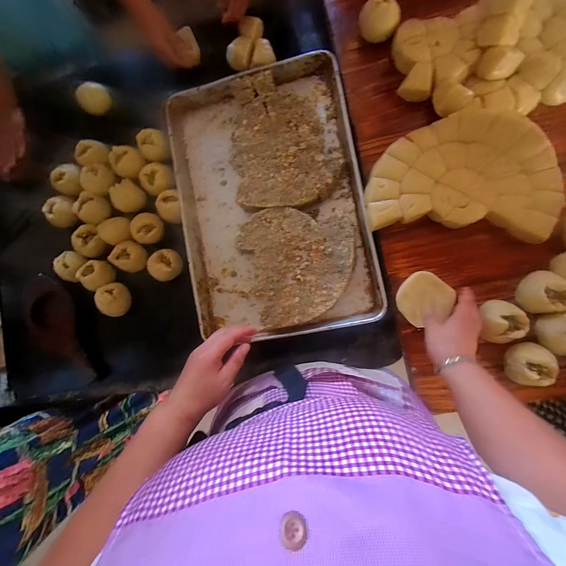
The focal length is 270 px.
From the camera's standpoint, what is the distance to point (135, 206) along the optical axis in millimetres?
678

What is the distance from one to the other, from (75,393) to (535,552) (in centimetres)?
89.1

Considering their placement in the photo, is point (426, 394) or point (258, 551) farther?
point (426, 394)

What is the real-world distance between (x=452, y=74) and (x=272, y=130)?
1.205ft

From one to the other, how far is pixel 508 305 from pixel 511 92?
0.40 m

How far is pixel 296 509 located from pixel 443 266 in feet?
1.74

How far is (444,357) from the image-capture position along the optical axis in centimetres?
43.3

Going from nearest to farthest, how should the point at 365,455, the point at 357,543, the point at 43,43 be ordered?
1. the point at 357,543
2. the point at 365,455
3. the point at 43,43

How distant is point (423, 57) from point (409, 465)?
0.70 metres

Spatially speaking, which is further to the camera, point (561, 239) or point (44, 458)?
point (44, 458)

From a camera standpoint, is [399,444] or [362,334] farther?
[362,334]

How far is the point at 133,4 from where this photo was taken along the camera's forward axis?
1.843 ft

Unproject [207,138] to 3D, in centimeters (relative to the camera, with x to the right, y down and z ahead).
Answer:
(-18.9, -36.3, 66.5)

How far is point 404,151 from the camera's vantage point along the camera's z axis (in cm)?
52.1

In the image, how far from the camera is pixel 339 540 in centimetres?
14.5

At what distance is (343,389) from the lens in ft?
1.14

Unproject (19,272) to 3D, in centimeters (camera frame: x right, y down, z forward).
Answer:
(-70.7, -2.9, 71.2)

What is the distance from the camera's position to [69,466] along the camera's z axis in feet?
2.13

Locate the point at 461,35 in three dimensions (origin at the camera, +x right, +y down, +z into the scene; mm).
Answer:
(352, -488, 522)

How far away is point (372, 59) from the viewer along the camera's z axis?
59.5 cm

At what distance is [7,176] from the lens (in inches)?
27.57

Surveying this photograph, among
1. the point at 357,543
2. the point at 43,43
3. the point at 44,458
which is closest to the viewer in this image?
the point at 357,543

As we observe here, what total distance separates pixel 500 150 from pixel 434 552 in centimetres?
60.2
